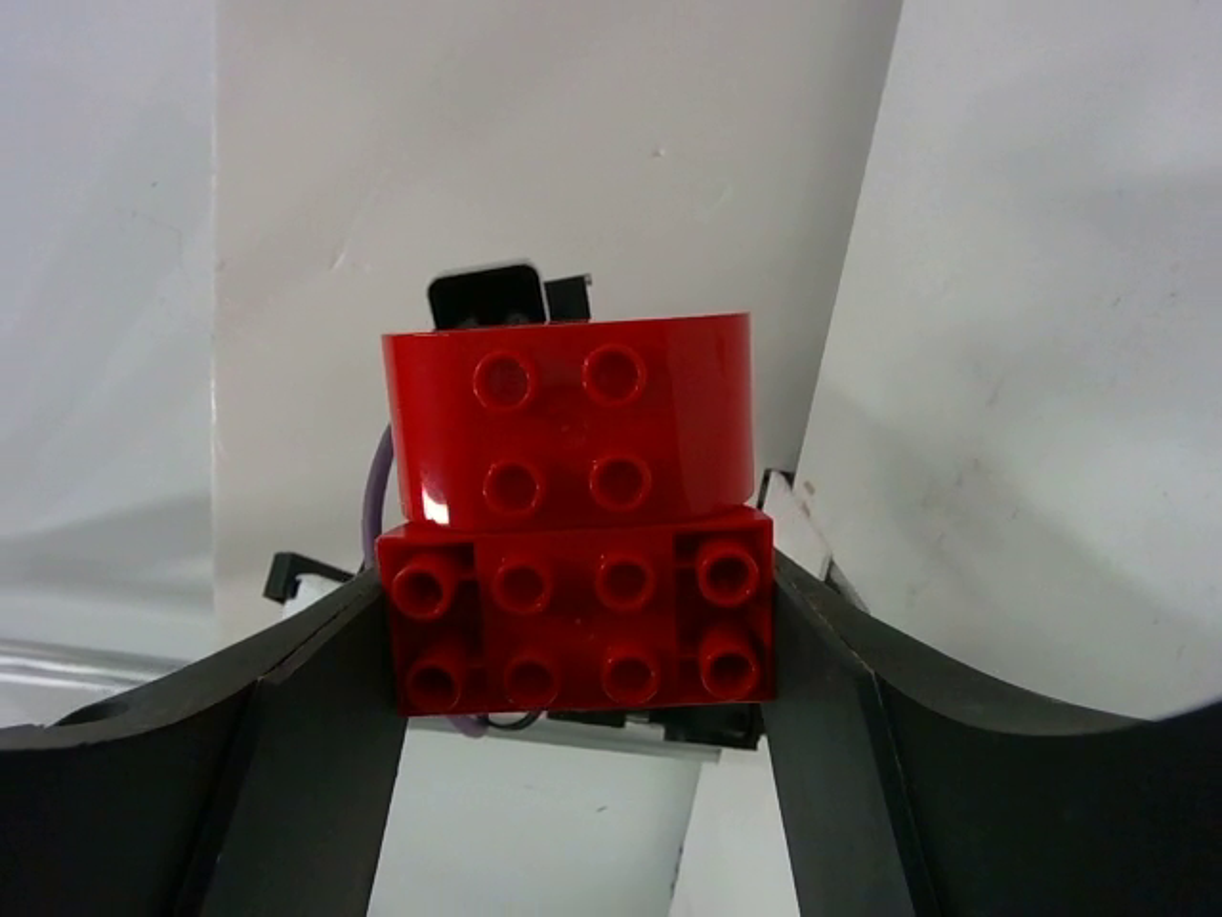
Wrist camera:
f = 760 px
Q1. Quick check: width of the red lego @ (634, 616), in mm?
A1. Roughly 30mm.

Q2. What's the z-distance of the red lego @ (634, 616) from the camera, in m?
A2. Maybe 0.119m.

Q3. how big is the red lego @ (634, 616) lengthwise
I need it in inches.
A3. My estimate is 2.4in.

